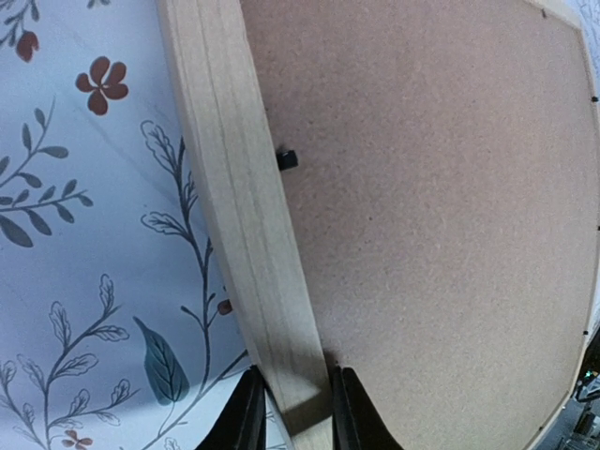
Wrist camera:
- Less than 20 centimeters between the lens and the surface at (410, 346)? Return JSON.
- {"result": true}
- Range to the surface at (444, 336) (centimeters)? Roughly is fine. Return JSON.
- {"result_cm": 12}
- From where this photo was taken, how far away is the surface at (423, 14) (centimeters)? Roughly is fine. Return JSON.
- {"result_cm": 11}
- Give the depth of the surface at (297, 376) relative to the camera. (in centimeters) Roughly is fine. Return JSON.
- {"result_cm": 9}
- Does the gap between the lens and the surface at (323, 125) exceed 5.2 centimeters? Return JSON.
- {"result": true}
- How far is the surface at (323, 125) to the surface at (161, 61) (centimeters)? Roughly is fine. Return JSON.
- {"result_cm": 5}
